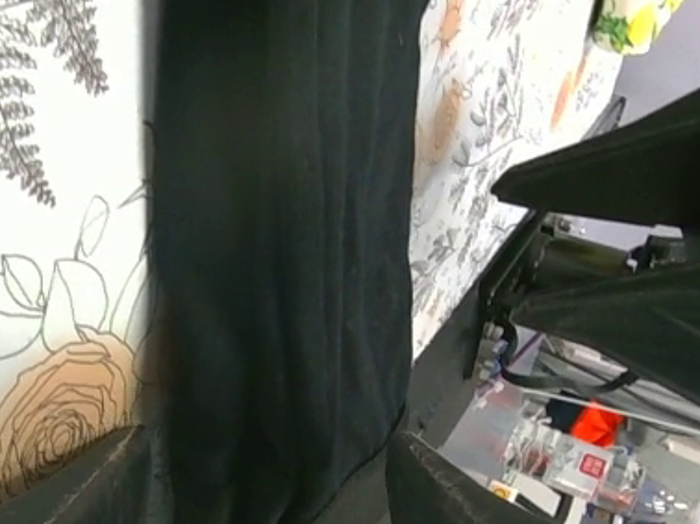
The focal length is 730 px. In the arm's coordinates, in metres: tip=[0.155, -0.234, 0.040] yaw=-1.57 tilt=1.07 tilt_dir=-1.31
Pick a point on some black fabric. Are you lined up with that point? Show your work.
Black fabric: pixel (293, 2)
Going straight down, the gripper lands at: (265, 444)
Offset right in the image ≈ 0.008 m
Offset up in the image ≈ 0.082 m
Image right, in the arm's axes = (cos(yaw), sin(yaw)) = (cos(-1.57), sin(-1.57)) = (0.001, -1.000)
Image up, in the arm's axes = (-sin(yaw), cos(yaw)) = (1.000, 0.001)
Move = offset right × image right + offset up × image up = 0.008 × (0.001, -1.000) + 0.082 × (1.000, 0.001) = (0.082, -0.008) m
Goal = tip + move = (0.155, -0.234) + (0.082, -0.008) = (0.237, -0.242) m
Length of the move = √(0.082² + (-0.008)²) = 0.082 m
Lined up (within 0.02 m)? 0.082 ≥ 0.02, so no
